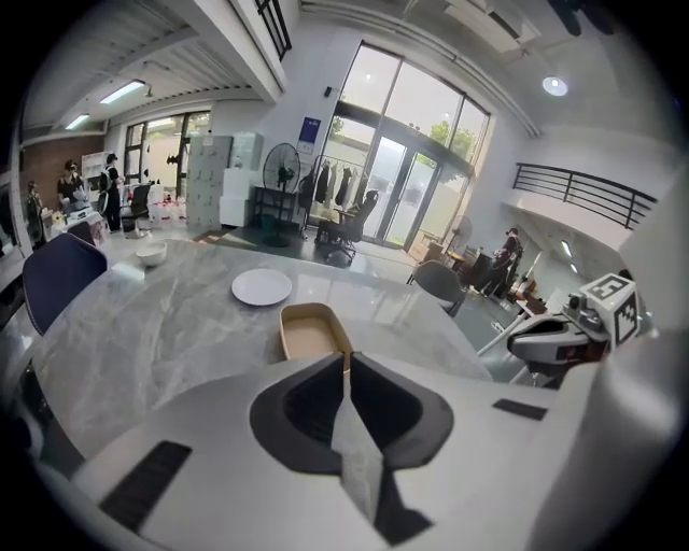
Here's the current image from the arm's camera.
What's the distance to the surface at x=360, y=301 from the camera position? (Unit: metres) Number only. 0.480
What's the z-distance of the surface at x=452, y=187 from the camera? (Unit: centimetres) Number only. 326.9
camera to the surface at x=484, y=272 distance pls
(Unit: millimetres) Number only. 3136
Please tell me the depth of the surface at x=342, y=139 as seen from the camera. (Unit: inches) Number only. 103.7
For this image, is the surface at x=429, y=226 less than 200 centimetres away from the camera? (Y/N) N
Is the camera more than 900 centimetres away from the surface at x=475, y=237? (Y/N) N
